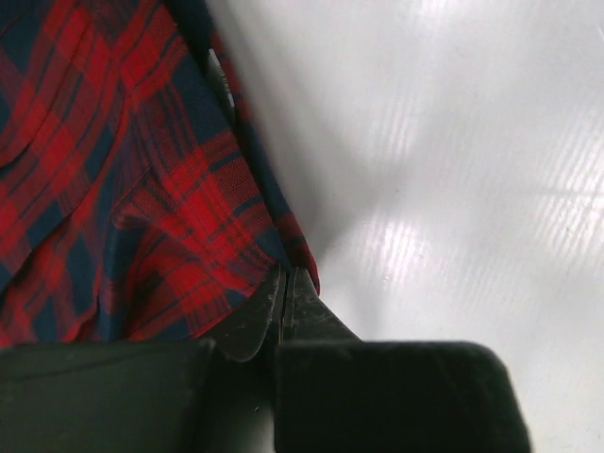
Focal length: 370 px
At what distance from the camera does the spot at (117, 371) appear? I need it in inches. about 1.3 inches
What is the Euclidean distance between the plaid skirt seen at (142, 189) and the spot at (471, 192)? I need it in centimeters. about 17.4 centimeters
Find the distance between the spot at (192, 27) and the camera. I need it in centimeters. about 19.1 centimeters
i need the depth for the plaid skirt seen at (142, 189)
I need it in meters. about 0.208 meters
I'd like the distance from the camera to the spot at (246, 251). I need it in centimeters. about 18.8 centimeters
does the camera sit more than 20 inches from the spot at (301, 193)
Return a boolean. false
